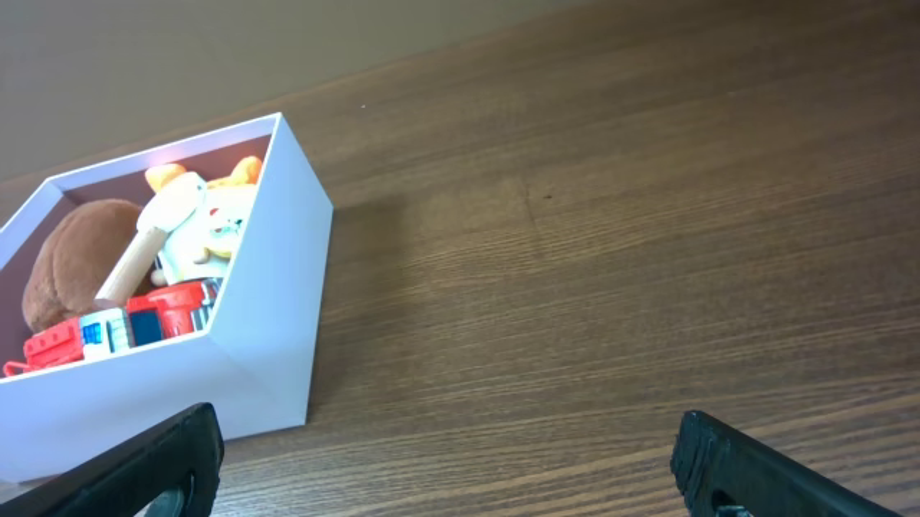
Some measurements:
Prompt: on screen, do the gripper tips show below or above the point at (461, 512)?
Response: above

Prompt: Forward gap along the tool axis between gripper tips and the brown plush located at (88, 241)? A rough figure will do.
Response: 0.19 metres

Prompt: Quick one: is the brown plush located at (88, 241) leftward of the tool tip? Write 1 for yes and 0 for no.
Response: 1

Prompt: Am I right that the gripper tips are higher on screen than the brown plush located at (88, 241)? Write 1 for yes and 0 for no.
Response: 0

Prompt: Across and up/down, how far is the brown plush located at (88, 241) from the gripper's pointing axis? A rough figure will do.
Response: left: 0.23 metres, down: 0.04 metres

